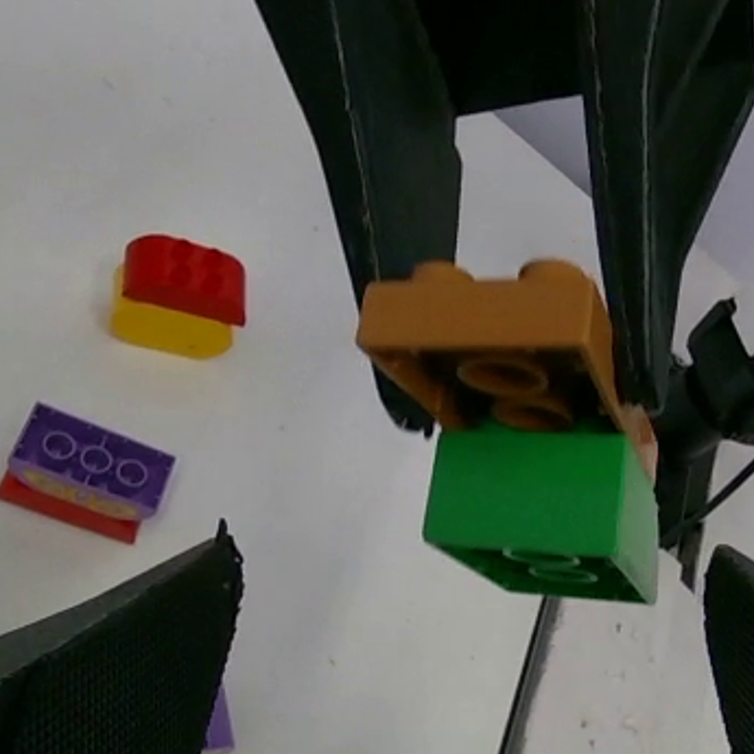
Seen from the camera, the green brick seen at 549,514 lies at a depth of 12.9 cm.
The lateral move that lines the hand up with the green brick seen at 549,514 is 1.3 cm to the right.
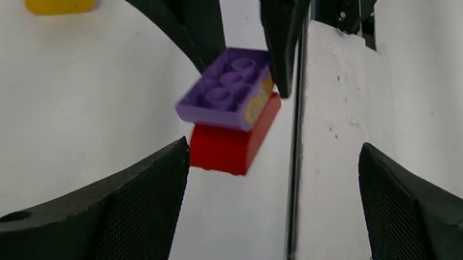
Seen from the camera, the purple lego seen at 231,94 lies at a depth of 17.8 cm.
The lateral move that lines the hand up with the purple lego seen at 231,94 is 2.1 cm to the left.
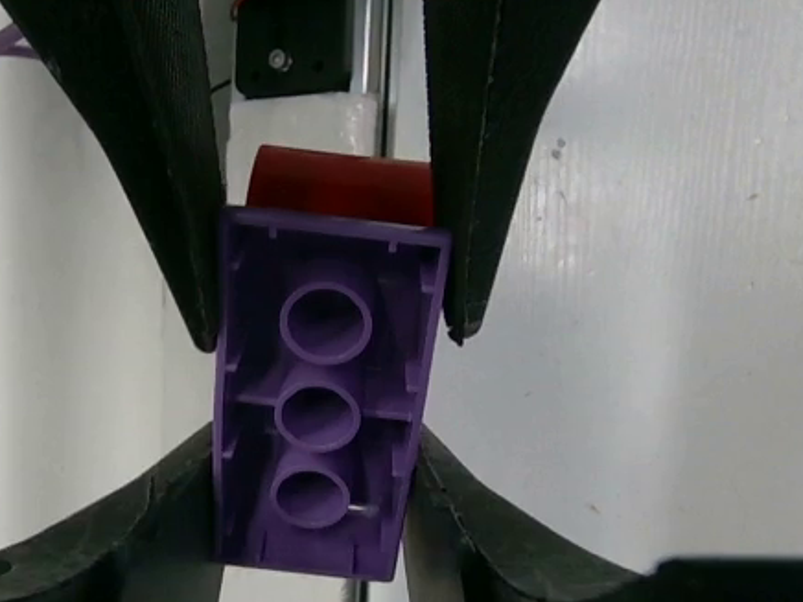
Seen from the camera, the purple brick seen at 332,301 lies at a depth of 11.0 cm.
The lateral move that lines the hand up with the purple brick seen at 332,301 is 0.4 cm to the right.
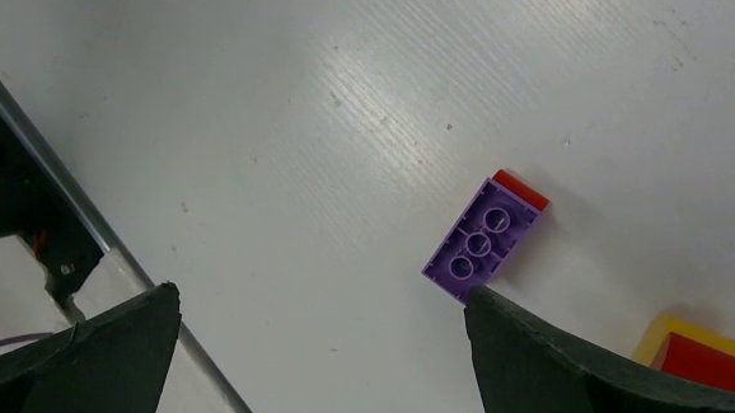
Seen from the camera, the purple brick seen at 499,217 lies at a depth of 25.1 cm.
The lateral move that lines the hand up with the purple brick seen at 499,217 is 8.6 cm to the right.
